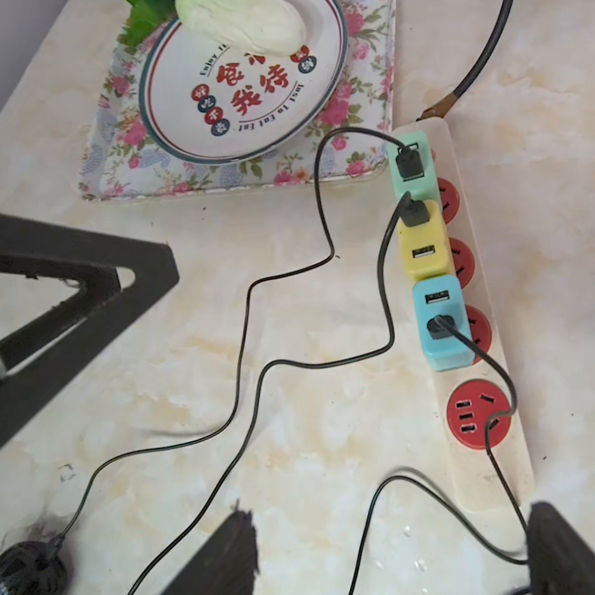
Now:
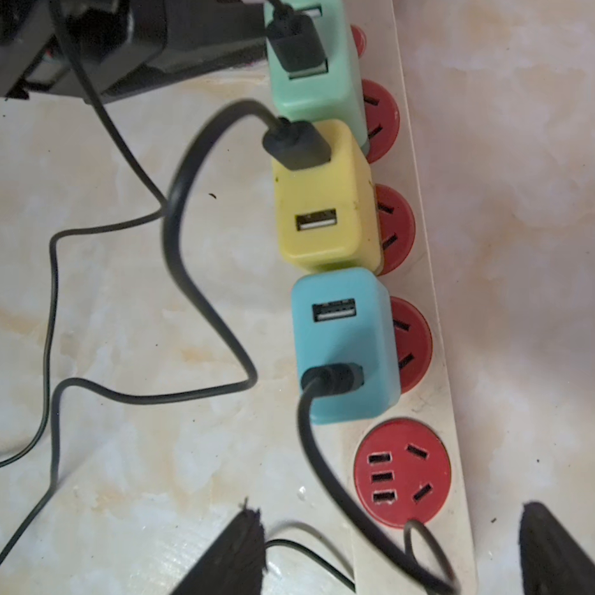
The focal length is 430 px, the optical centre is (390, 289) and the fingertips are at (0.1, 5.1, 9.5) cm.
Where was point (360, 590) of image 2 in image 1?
[458, 499]
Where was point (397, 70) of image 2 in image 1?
[455, 170]
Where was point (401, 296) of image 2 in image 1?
[470, 304]
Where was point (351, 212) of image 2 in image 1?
[442, 246]
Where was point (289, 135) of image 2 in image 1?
[413, 207]
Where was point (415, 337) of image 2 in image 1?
[480, 328]
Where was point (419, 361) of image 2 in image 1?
[484, 343]
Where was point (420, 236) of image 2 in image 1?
[478, 269]
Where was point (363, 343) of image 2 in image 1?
[455, 312]
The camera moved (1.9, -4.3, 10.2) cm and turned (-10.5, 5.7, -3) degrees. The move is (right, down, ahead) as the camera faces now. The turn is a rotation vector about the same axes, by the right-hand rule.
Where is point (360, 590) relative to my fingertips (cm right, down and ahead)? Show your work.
In image 1: (458, 499)
Lens distortion: small
Without the rotation = (458, 499) rotated by (10.5, -5.7, 3) degrees = (403, 409)
Disparity in y = 409 - 590 = -181 px
Pixels from centre = 409 - 289 = 120 px
Depth = (focal length * move down - pixels from centre * move ahead) / disparity = (430 * (-4.3) - 120 * 10.2) / (-181) = (-1849 - 1224) / (-181) = -3073 / (-181) = 17.0 cm
Right of the camera: about -1.2 cm
Down from the camera: about 11.1 cm
Offset = (right, down, depth) - fingertips = (-1.2, 11.1, 17.0) - (0.1, 5.1, 9.5) = (-1.3, 6.0, 7.5) cm
Between the fingers? no
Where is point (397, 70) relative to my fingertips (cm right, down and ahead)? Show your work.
In image 1: (455, 170)
Lens distortion: small
Without the rotation = (455, 170) rotated by (10.5, -5.7, 3) degrees = (423, 84)
Disparity in x = 423 - 397 = 26 px
Pixels from centre = 423 - 390 = 33 px
Depth = (focal length * move right - pixels from centre * move ahead) / disparity = (430 * 1.9 - 33 * 10.2) / 26 = (817 - 336.6) / 26 = 480.4 / 26 = 18.5 cm
Right of the camera: about 0.3 cm
Down from the camera: about -8.8 cm
Offset = (right, down, depth) - fingertips = (0.3, -8.8, 18.5) - (0.1, 5.1, 9.5) = (0.2, -13.9, 9.0) cm
Between the fingers? no
